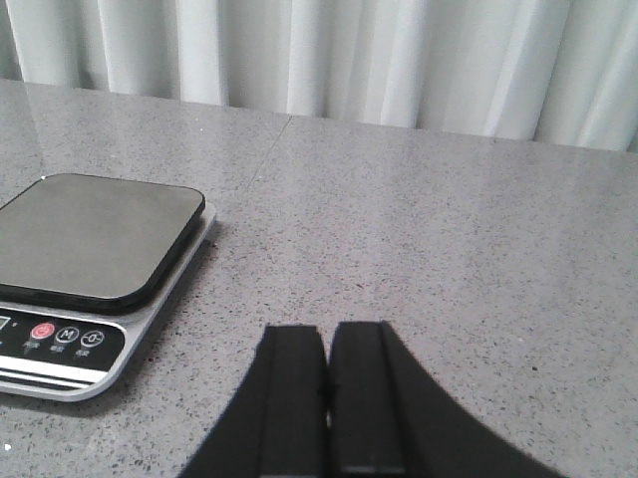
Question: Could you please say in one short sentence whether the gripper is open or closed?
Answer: The gripper is closed, with its two dark fingers together.

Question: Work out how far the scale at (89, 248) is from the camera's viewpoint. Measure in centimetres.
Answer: about 32.4 cm

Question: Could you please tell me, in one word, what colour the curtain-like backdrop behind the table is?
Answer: White

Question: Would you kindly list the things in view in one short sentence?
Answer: There is a digital scale on a speckled countertop, a pale backdrop with vertical folds, and the dark fingers of a gripper.

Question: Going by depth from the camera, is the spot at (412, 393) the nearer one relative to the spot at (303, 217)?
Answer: yes

